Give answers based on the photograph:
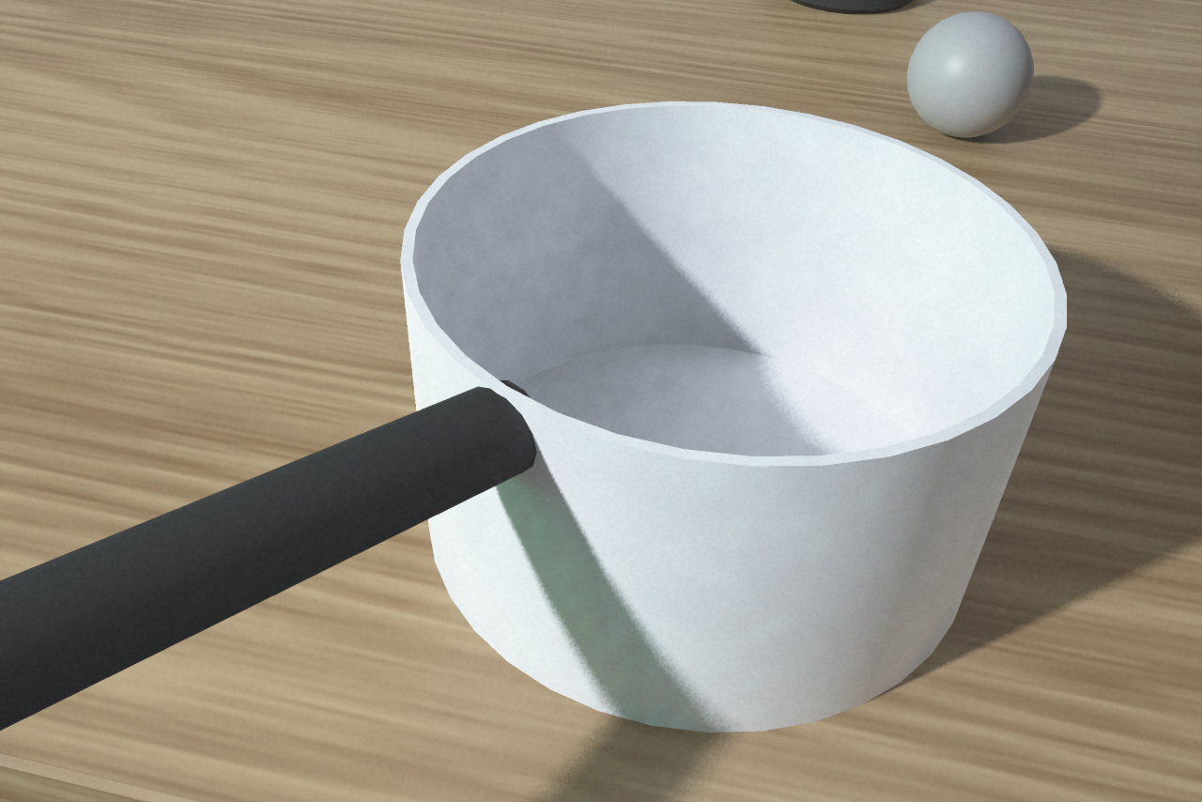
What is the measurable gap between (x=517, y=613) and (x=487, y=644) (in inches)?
1.03

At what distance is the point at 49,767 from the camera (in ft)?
0.972

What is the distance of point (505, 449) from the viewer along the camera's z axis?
0.259m

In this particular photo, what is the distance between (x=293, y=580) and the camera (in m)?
0.224

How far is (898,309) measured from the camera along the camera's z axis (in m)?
0.388

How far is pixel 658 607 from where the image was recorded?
0.282 meters

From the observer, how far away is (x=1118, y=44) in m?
0.676

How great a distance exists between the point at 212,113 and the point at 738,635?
40.1 cm

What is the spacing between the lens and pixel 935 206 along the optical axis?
36.1cm

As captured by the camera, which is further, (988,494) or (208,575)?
(988,494)

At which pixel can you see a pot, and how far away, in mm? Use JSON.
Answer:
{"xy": [666, 339], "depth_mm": 433}

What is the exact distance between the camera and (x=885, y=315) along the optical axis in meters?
0.393

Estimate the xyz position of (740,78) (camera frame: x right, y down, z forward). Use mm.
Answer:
(71, -165, 621)

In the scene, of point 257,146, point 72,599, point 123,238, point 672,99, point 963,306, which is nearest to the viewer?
point 72,599

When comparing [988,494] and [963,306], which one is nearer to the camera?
[988,494]

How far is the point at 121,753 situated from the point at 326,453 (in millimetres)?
119

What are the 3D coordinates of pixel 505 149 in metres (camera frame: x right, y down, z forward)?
(-0.028, -0.074, 0.357)

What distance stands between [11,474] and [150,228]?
0.477 ft
